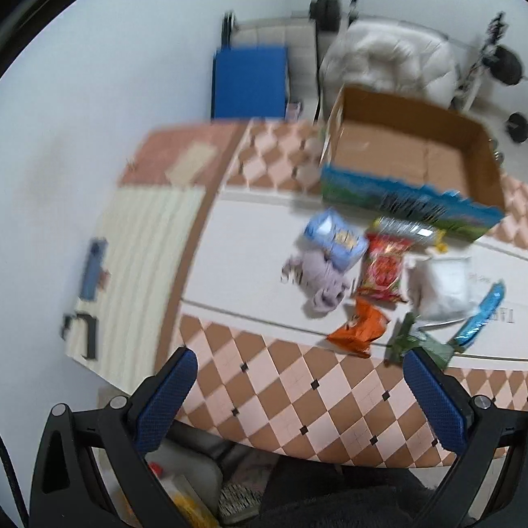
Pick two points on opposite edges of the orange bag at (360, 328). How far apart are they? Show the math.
True span ≈ 7.7 cm
Opposite edges: (344, 350), (376, 308)
Apparent span = √((376 − 344)² + (350 − 308)²) = 53 px
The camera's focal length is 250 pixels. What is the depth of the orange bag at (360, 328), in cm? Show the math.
Depth = focal length × true span / apparent span = 250 × 7.7 / 53 = 36.3 cm
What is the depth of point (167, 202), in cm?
46.5
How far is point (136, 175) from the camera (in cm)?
50.3
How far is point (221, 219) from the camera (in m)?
0.435
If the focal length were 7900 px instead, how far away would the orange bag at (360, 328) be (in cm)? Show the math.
Depth = focal length × true span / apparent span = 7900 × 7.7 / 53 = 1147.7 cm
